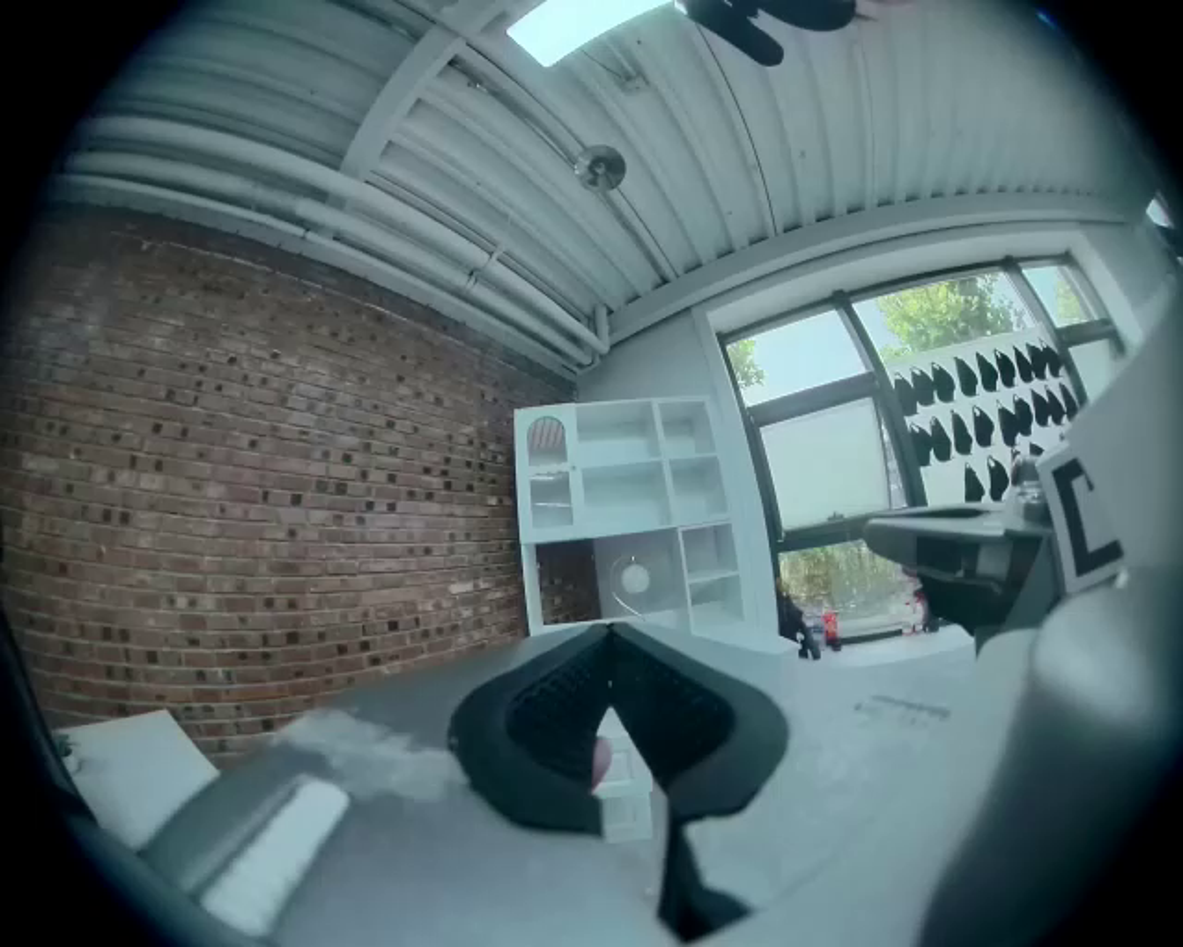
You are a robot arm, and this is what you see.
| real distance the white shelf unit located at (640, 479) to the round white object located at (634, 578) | 20.4 in |
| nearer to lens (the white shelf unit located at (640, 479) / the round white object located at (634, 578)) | the round white object |
